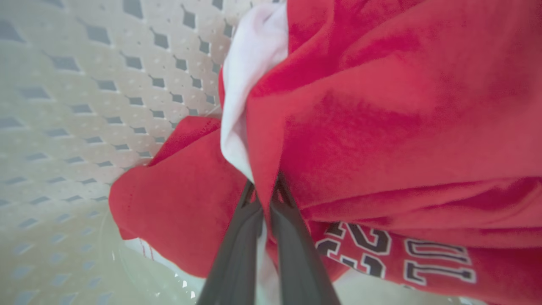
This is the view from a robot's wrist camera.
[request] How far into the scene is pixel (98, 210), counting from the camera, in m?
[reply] 0.13 m.
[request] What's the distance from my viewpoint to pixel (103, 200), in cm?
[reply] 13 cm.
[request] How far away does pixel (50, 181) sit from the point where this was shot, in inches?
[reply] 4 in.
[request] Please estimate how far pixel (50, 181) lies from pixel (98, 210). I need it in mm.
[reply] 39 mm.
